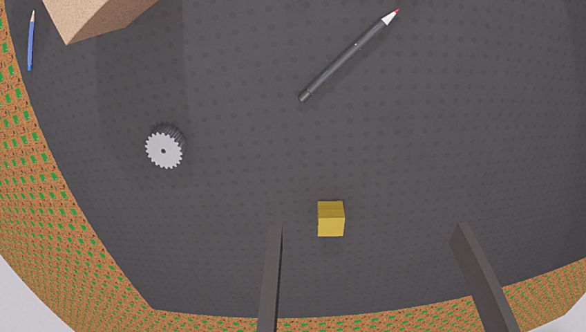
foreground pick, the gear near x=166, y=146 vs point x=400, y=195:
the gear near x=166, y=146
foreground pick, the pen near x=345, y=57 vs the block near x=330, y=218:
the pen
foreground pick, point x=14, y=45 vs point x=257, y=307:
point x=14, y=45
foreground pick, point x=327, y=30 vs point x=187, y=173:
point x=327, y=30
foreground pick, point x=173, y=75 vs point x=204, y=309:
point x=173, y=75
